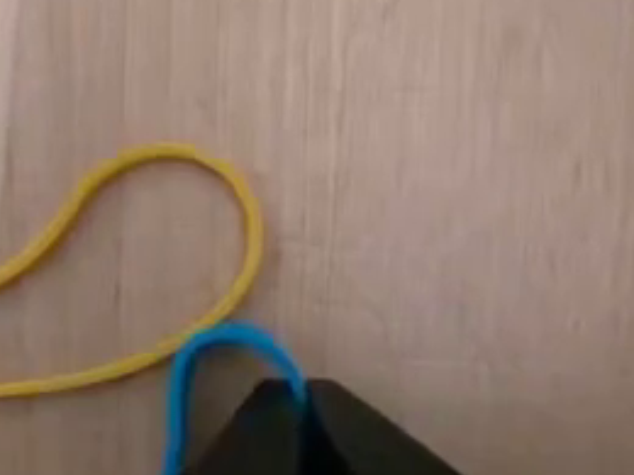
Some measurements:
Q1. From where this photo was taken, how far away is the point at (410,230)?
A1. Close to 10.5 centimeters.

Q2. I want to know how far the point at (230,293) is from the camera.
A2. Approximately 10.0 centimeters.

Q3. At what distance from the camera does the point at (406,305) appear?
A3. Approximately 10.4 centimeters.

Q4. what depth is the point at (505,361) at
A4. Close to 10.7 centimeters.

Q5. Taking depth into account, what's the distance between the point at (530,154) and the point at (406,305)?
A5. approx 2.7 centimeters

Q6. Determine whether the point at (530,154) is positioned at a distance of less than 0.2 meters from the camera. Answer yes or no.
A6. Yes.

